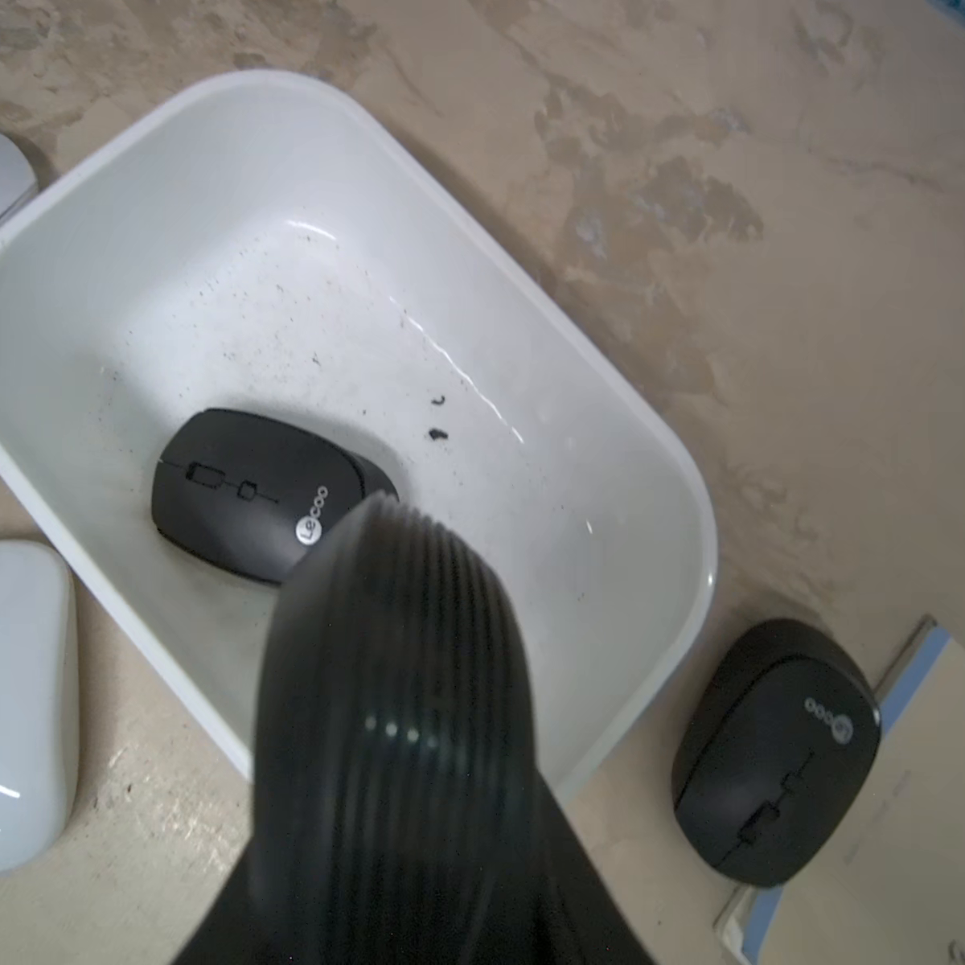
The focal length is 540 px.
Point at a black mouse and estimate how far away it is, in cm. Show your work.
Location: (778, 749)
Endpoints: (710, 864), (837, 645)
Apparent size = √((837 − 710)² + (864 − 645)²) = 253 px
True size ≈ 9.6 cm
Depth = focal length × true size / apparent size = 540 × 9.6 / 253 = 20.5 cm
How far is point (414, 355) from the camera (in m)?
0.25
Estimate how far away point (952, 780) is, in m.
0.23
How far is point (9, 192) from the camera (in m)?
0.23
